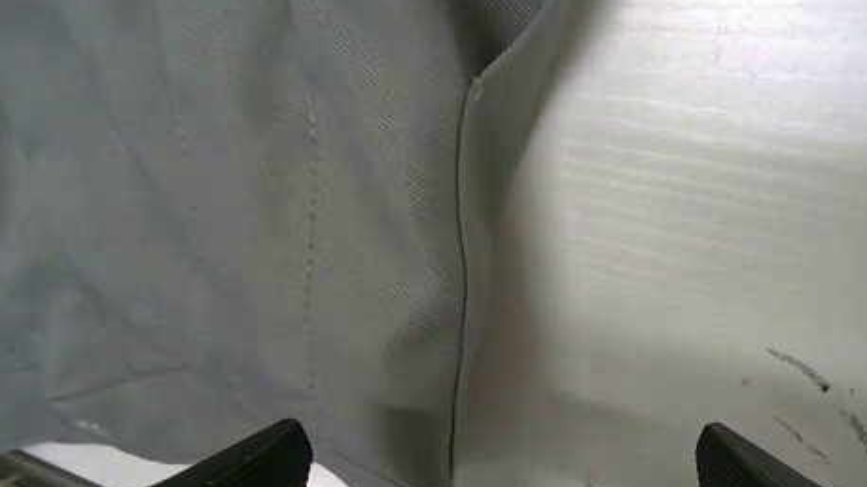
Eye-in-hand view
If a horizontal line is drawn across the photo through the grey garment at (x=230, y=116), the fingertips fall below it.
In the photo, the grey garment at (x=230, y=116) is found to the left of the gripper.
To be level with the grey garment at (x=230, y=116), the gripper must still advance 8.5 cm.
